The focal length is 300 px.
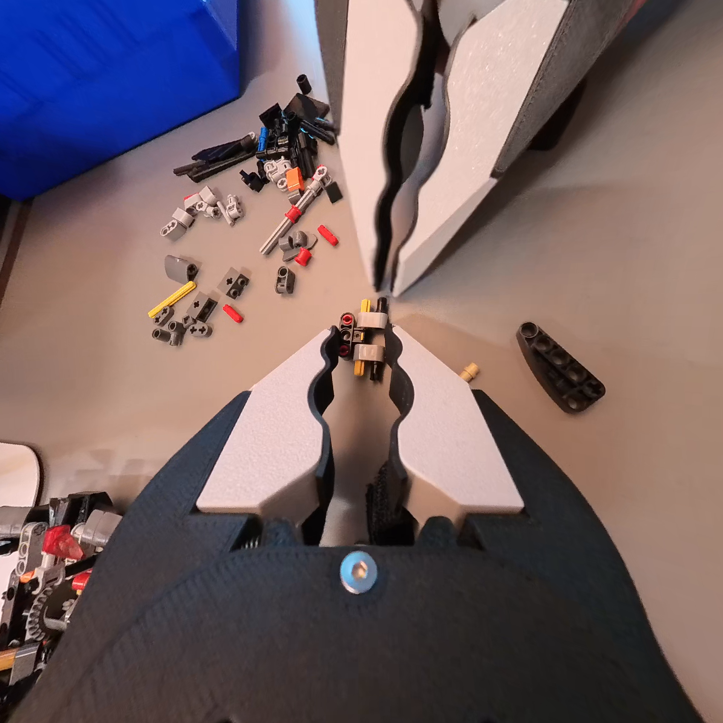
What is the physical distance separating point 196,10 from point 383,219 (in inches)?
7.29

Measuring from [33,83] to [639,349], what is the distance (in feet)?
1.269

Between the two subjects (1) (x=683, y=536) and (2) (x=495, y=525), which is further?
(1) (x=683, y=536)

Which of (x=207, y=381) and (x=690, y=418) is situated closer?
(x=690, y=418)

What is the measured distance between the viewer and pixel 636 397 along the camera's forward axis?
11.6 centimetres

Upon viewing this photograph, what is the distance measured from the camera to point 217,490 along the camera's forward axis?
66mm

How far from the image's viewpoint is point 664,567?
104 mm

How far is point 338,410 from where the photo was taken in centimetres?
15.4

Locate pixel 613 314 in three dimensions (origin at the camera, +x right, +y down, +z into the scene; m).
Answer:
(0.104, -0.019, 0.125)

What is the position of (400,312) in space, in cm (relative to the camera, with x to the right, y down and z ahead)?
(2.0, -2.5, 15.4)

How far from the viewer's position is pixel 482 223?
5.93 inches

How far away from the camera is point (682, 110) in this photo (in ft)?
0.436

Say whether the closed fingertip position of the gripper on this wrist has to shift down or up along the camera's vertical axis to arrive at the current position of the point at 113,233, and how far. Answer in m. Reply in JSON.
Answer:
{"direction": "up", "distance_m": 0.088}

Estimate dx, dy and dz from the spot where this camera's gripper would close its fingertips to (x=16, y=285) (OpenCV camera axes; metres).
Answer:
(-0.312, -0.054, 0.123)

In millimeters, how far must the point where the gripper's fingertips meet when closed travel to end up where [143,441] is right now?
155

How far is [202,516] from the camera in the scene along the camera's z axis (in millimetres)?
61

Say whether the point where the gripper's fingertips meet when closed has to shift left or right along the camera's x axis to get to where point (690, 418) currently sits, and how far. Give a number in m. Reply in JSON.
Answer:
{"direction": "right", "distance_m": 0.120}

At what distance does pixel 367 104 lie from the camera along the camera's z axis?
10.8 cm

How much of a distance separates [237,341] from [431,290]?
116 mm

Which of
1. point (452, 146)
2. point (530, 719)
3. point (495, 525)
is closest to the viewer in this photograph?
point (530, 719)

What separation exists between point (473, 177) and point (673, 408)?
112 mm

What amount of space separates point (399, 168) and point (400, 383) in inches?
3.58

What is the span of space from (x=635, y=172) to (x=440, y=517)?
172 millimetres

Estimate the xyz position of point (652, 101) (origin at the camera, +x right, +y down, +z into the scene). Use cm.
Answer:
(13.2, -11.8, 13.8)

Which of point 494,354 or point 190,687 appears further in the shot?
point 494,354

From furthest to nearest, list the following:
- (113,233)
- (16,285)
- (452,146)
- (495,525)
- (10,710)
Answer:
(16,285) → (113,233) → (10,710) → (452,146) → (495,525)

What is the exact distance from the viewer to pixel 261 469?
0.070 meters
